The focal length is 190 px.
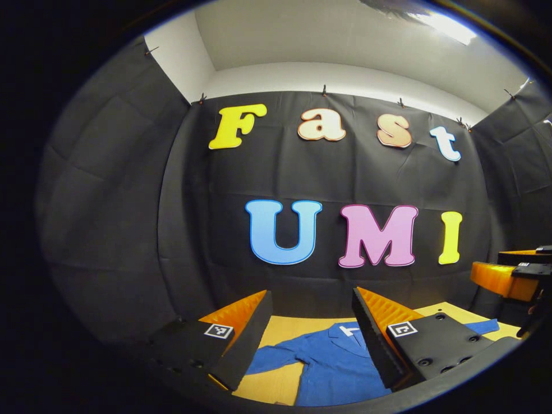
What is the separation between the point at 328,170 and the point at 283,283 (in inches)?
23.77

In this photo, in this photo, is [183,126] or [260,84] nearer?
[183,126]

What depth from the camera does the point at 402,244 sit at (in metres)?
0.65

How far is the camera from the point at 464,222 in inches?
22.51

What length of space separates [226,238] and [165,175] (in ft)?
1.59

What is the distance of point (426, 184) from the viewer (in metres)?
0.67

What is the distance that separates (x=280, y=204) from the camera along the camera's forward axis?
77.8 cm

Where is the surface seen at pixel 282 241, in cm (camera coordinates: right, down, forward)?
(2.5, 16.4, 76.5)

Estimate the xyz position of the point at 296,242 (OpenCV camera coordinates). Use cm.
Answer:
(8.5, 17.1, 75.3)

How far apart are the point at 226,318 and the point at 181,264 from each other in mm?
843

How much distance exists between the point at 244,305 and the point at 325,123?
36.97 inches

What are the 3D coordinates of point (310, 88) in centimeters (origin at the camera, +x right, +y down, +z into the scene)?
(18.1, -88.8, 96.4)

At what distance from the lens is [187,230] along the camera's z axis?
2.713 feet

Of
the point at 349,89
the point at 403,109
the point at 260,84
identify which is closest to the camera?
the point at 403,109

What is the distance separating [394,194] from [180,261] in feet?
3.50

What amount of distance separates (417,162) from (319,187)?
21.63 inches

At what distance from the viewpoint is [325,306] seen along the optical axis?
70.6 cm

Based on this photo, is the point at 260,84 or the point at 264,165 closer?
the point at 264,165

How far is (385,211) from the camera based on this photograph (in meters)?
0.69

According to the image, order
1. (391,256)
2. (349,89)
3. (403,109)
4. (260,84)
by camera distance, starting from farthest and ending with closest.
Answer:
(260,84), (349,89), (403,109), (391,256)

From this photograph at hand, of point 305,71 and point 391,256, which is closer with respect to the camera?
point 391,256

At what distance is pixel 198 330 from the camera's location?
6.7 cm

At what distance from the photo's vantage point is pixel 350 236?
27.83 inches
